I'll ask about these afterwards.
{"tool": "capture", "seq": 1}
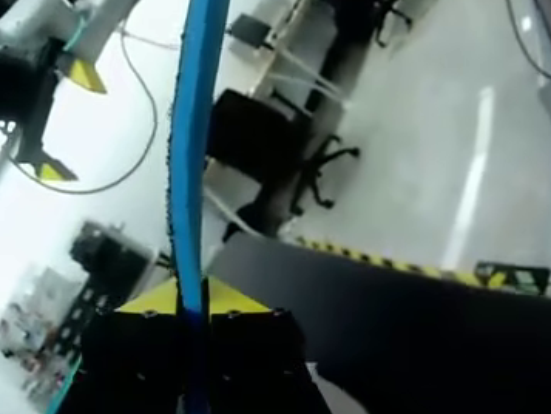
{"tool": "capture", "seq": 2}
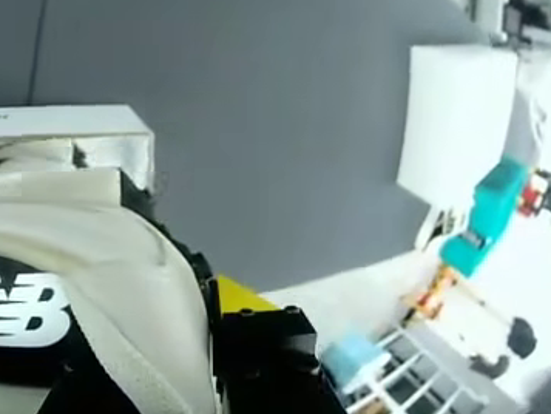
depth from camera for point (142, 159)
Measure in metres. 0.25
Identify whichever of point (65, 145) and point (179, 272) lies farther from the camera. point (65, 145)
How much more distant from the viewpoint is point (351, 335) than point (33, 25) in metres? 2.90
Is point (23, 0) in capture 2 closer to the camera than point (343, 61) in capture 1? yes
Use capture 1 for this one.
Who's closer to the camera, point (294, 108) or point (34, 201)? point (294, 108)
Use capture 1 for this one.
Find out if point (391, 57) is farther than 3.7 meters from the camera no
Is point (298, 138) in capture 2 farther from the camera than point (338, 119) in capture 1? no
